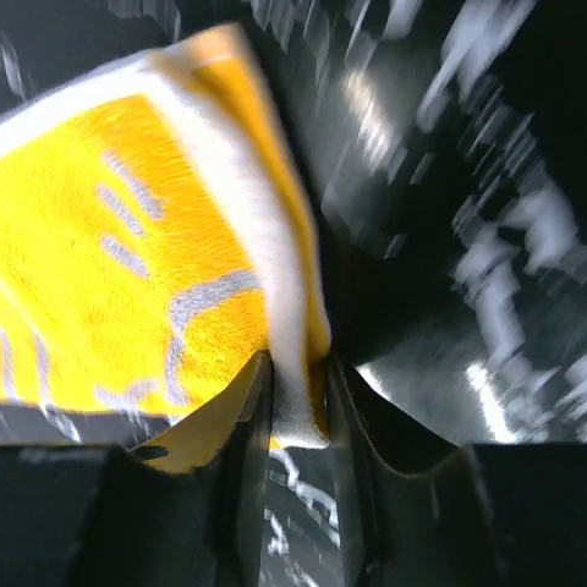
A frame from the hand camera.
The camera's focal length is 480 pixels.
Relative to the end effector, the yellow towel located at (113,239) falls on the left.
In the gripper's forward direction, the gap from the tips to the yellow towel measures 2.4 cm.
